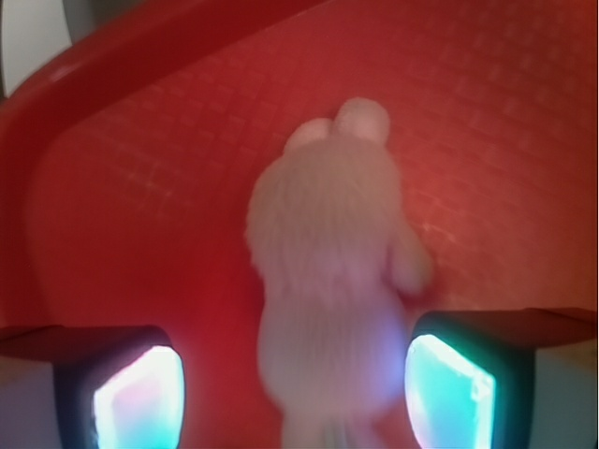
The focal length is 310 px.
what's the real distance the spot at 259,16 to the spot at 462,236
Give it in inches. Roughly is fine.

4in

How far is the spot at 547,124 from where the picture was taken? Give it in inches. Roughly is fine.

4in

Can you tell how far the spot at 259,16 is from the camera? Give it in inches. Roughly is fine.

4in

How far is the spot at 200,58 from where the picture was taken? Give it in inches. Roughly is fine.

5in

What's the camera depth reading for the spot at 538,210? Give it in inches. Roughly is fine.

4in

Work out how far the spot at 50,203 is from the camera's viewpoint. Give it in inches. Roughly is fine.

5in

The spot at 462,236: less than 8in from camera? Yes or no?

yes

